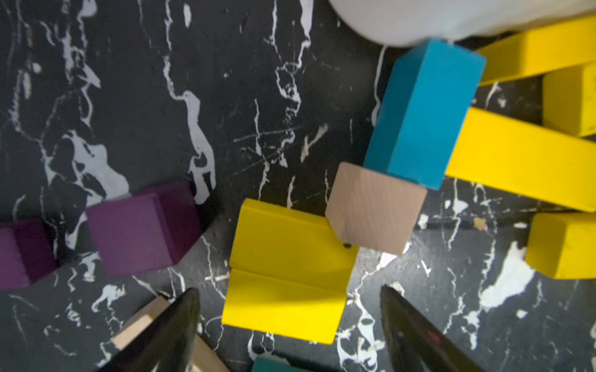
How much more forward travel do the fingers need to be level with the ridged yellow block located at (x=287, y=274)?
1.0cm
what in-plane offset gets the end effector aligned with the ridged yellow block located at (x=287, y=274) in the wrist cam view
0.2cm to the left / 0.3cm up
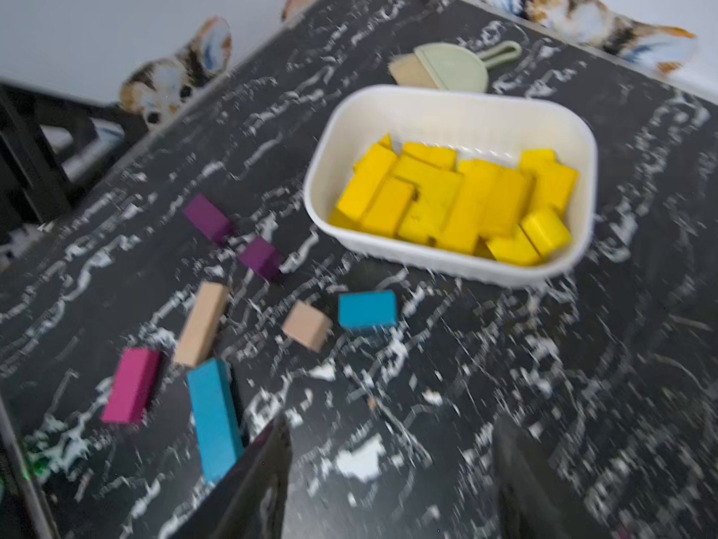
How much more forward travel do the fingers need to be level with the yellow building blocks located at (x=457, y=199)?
23.3cm
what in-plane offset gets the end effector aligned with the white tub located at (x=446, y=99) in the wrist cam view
5.0cm to the right / 5.4cm up
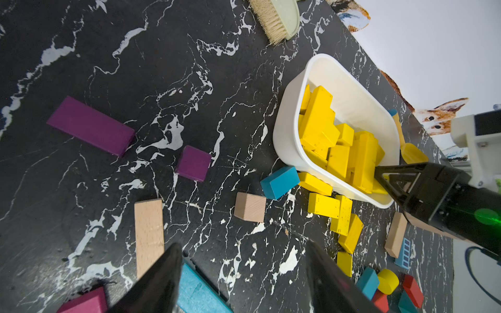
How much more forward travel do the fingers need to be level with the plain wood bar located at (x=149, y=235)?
5.7cm
